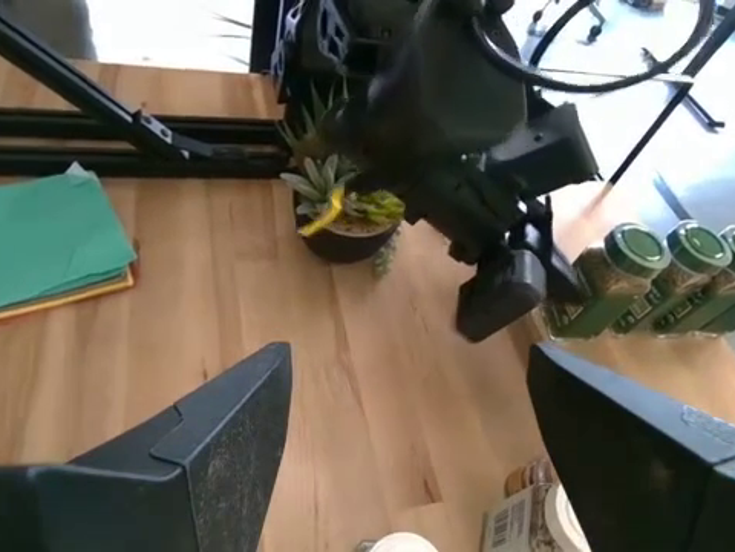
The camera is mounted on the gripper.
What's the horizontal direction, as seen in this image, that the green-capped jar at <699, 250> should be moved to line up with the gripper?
left

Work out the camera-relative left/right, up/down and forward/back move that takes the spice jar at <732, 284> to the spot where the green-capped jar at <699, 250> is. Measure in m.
0.037 to the left, 0.025 up, 0.016 back

